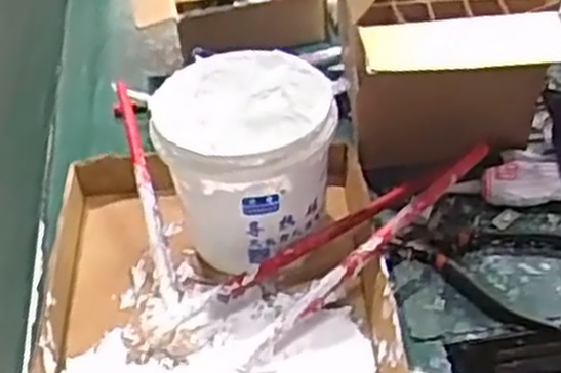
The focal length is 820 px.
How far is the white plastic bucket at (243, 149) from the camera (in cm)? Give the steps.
Opposite edges: (238, 51), (238, 275)
Physical span: about 16.4 cm
Apparent span = 275 - 51 = 224 px
Depth = focal length * physical span / apparent span = 820 * 16.4 / 224 = 60.0 cm
